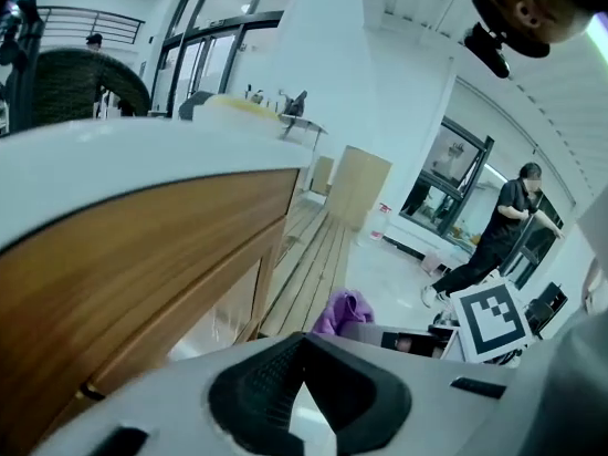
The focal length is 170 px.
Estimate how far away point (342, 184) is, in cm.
204.6
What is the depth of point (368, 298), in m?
1.16
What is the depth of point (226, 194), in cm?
10.5
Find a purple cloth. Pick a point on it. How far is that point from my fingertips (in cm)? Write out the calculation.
Where the fingertips would meet: pixel (312, 326), depth ≈ 11.0 cm
Purple cloth: pixel (347, 306), depth ≈ 18.4 cm
Forward = object depth - fingertip depth = 18.4 - 11.0 = 7.4 cm
Right of the fingertips ≈ 4.6 cm
Down from the fingertips ≈ 1.2 cm
Total distance = √(forward² + right² + down²) = √(7.4² + 4.6² + 1.2²) = 8.8 cm
